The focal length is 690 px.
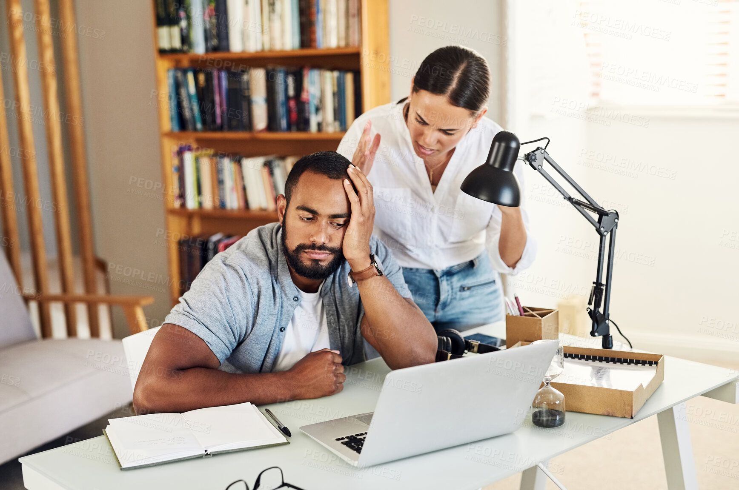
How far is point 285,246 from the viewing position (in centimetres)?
159

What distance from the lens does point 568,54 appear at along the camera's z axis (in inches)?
144

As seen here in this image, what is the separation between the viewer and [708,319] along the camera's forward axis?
12.2 ft

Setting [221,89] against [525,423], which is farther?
[221,89]

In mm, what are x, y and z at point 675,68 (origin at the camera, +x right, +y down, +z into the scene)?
(1618, -936, 3648)

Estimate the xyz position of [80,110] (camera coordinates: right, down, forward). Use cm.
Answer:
(-151, -70, 361)

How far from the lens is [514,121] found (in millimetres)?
2904

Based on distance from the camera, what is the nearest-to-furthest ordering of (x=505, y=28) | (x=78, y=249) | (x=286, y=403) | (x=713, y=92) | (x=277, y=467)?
(x=277, y=467) → (x=286, y=403) → (x=505, y=28) → (x=713, y=92) → (x=78, y=249)

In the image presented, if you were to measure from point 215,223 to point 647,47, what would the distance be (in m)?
2.47

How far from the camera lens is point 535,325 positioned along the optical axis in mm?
1602

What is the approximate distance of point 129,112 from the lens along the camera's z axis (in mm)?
3666

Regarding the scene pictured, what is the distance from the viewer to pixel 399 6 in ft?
9.82

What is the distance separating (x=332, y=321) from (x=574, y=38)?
268cm

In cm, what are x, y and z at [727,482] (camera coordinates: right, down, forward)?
(124, 83, 239)

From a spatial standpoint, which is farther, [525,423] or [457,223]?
[457,223]

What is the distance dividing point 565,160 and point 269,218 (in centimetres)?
156

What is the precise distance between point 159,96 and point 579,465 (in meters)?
2.37

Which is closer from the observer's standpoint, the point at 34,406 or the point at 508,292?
the point at 34,406

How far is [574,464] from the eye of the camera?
8.39 feet

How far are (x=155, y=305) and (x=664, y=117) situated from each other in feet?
9.59

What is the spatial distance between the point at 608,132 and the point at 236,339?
114 inches

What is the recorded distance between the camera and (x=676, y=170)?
144 inches

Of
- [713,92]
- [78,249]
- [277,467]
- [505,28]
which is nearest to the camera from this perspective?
[277,467]
